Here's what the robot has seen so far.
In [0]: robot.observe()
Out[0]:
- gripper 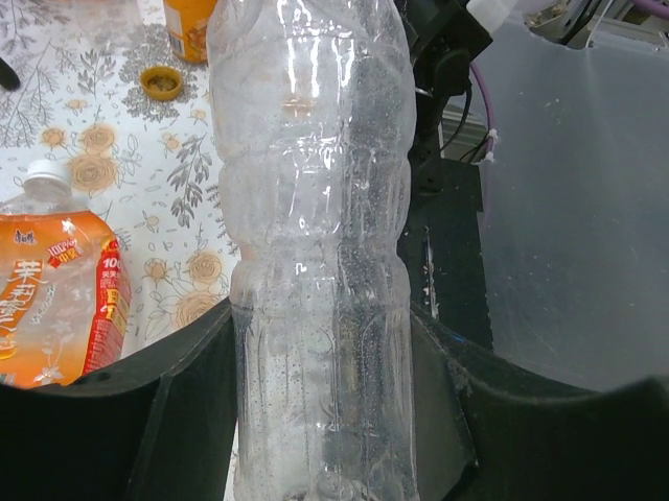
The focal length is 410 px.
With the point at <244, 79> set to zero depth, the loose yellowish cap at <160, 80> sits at 32.4 cm.
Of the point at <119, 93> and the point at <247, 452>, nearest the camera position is the point at <247, 452>.
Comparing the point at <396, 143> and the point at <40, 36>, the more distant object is the point at <40, 36>.
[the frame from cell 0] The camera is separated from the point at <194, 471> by 8.7 cm.
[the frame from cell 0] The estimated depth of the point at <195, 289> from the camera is 33.5 cm.
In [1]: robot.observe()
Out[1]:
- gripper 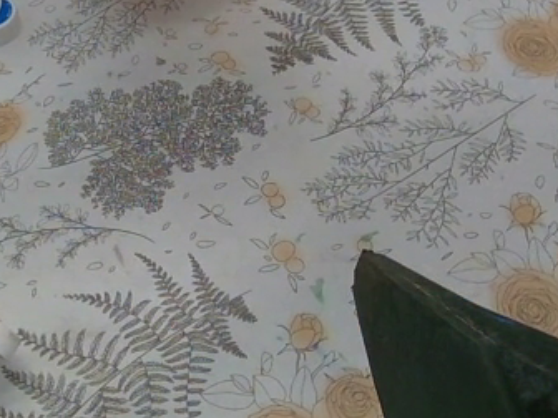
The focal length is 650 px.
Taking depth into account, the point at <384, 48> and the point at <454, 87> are 4.8 cm apart.
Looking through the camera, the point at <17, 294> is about 32.3 cm away.
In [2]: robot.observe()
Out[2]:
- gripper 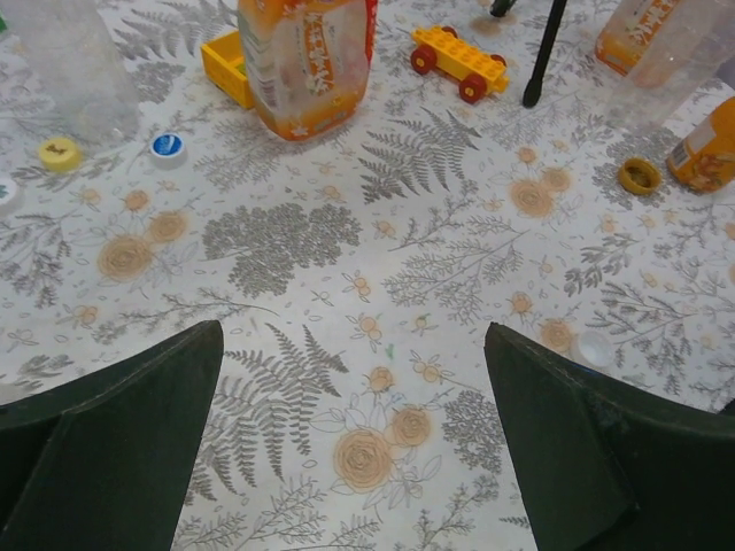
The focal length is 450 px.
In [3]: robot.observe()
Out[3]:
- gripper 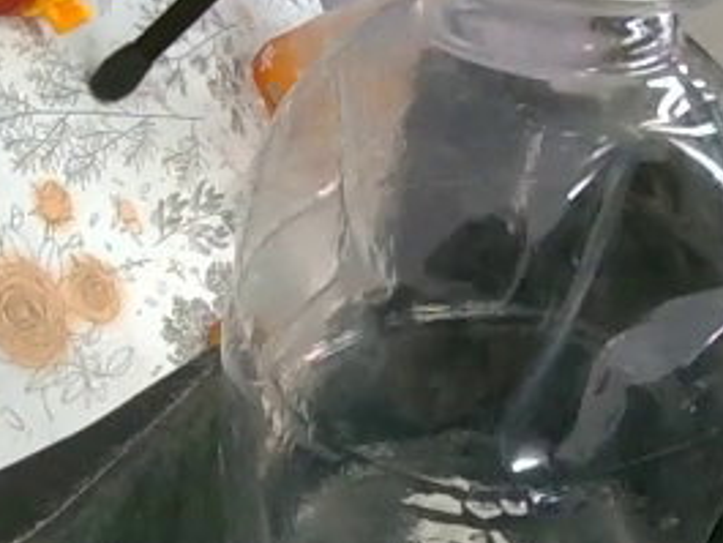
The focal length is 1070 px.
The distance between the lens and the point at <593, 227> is 10.1 cm.
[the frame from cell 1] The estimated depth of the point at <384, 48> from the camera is 41.8 cm.
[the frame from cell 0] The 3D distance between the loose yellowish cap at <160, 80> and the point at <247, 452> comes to 42.9 cm.
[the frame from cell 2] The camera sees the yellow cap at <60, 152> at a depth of 37.8 cm.
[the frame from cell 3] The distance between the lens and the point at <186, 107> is 56.8 cm.
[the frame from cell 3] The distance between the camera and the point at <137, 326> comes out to 47.1 cm.
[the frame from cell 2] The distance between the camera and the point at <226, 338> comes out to 33.4 cm.
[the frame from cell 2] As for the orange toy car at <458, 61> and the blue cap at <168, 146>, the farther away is the orange toy car.
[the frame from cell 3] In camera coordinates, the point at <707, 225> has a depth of 10.4 cm.
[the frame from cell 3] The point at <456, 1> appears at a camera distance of 10.0 cm.
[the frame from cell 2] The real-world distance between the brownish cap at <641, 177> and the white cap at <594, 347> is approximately 21.6 cm.
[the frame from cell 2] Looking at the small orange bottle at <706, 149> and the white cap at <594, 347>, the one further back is the small orange bottle.
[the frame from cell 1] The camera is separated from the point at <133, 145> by 36.9 cm.
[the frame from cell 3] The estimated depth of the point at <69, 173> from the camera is 47.0 cm.
